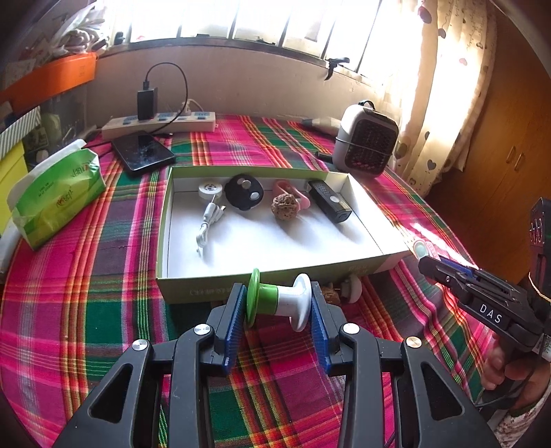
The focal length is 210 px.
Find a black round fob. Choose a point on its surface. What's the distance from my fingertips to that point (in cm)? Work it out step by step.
Where the fingertips would meet: pixel (274, 289), depth: about 13.1 cm
Black round fob: pixel (243, 192), depth: about 23.1 cm
Ahead = object depth - fingertip depth = 23.1 - 13.1 = 10.0 cm
Right of the fingertips: about -3.5 cm
Down from the fingertips: about -8.2 cm
Straight-line distance = sqrt(ahead^2 + right^2 + down^2) = sqrt(10.0^2 + (-3.5)^2 + (-8.2)^2) = 13.4 cm
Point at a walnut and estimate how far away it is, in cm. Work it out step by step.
Position in the image: (284, 206)
Edge pixels: (279, 195), (291, 219)
Size in the image = sqrt((291 - 279)^2 + (219 - 195)^2) = 27 px
True size: about 2.8 cm
Distance from the camera = focal length * true size / size in the image = 210 * 2.8 / 27 = 21.8 cm
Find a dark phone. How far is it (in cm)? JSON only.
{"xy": [142, 154], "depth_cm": 26.3}
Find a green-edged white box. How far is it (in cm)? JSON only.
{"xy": [364, 244], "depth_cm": 24.2}
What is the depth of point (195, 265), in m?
0.172
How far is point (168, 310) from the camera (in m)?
0.141
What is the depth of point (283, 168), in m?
0.256
